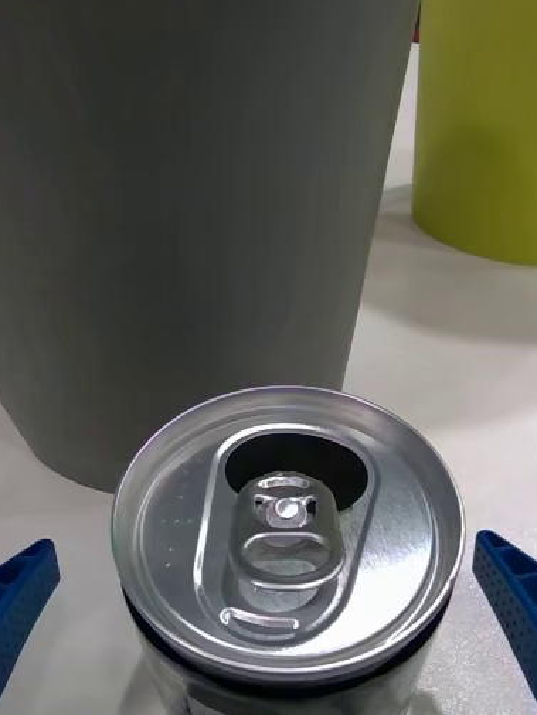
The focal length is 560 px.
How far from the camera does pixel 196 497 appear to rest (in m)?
0.086

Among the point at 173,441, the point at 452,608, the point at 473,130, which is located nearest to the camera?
the point at 173,441

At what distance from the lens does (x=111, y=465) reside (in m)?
0.200

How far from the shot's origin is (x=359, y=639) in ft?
0.221

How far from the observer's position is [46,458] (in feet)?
0.715

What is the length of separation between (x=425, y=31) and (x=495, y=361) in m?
0.206

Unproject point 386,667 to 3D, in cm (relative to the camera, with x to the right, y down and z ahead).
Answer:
(1.5, 4.0, 6.8)

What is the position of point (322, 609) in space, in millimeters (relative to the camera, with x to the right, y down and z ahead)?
(7, 33, 71)

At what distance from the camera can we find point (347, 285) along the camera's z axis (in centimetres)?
19.4

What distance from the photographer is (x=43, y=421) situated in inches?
7.71

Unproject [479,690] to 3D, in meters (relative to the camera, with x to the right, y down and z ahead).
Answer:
(0.060, 0.095, 0.152)

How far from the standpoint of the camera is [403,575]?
74mm

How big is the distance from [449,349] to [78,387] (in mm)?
187

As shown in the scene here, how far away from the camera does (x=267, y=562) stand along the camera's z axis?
77mm

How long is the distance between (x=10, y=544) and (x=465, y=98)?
321 millimetres

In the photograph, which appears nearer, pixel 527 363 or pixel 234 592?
pixel 234 592

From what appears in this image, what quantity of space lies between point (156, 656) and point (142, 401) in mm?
109

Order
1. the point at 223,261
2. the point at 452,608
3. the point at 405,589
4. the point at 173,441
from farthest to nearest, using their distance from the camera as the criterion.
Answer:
the point at 452,608 → the point at 223,261 → the point at 173,441 → the point at 405,589

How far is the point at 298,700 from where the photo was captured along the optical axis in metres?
0.067

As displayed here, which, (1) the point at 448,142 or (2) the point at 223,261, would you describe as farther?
(1) the point at 448,142

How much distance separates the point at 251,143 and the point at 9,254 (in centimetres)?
6.7

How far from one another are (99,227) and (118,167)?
0.016 m
